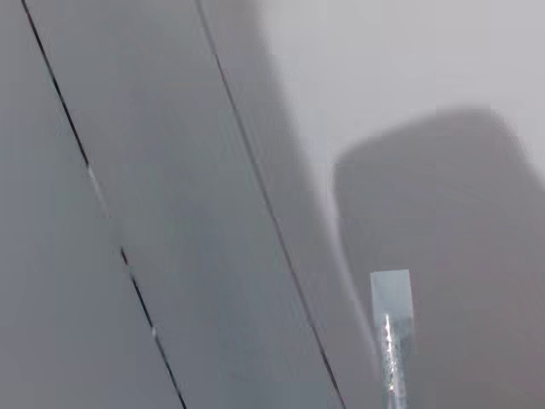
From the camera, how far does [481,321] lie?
0.457 meters

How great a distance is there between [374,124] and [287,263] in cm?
20.9

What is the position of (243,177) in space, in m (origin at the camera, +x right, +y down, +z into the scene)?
(-0.041, -0.033, 0.610)

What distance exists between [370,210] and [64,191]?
53.9 cm

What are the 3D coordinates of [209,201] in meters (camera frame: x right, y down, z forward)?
(-0.088, -0.005, 0.663)

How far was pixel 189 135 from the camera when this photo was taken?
650mm

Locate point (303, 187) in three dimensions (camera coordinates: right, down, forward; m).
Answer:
(0.027, -0.019, 0.552)

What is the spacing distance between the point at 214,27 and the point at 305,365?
0.412 m

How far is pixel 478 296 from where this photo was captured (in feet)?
1.477

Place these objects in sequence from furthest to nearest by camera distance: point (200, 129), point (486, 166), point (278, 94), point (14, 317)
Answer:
point (14, 317) > point (200, 129) > point (278, 94) > point (486, 166)

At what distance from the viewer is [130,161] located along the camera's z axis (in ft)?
2.459

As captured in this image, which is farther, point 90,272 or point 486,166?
point 90,272

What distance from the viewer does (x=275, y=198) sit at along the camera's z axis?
0.585 m

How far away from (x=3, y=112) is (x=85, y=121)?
4.61 inches

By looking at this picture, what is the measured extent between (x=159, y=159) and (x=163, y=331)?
29.6 centimetres

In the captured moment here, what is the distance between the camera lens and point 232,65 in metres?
0.567

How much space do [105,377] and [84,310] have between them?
0.113m

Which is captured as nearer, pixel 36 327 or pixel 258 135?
pixel 258 135

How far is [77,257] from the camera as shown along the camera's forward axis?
83.4 centimetres

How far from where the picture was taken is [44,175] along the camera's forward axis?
0.810 metres

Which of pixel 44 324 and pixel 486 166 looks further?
pixel 44 324

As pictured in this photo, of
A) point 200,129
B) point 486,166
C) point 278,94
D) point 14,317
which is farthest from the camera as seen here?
point 14,317

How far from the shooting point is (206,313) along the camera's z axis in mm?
745
